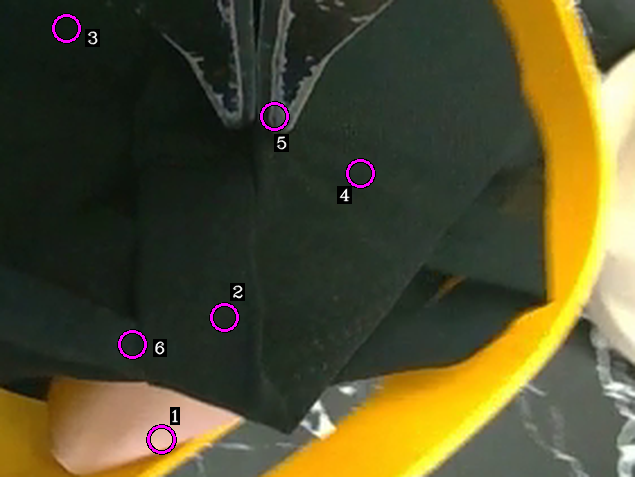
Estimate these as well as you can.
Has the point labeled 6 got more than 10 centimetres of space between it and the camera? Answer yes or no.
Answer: Yes
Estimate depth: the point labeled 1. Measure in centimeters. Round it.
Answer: The point labeled 1 sits about 21 centimetres away.
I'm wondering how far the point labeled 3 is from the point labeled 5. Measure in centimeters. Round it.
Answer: Roughly 4 centimetres.
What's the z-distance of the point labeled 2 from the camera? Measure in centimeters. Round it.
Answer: Depth: 14 centimetres.
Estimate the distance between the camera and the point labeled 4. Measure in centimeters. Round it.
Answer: Approximately 15 centimetres.
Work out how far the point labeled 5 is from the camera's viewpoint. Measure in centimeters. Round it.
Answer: It's 13 centimetres away.
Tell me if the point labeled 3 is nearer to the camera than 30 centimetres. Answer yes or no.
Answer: Yes
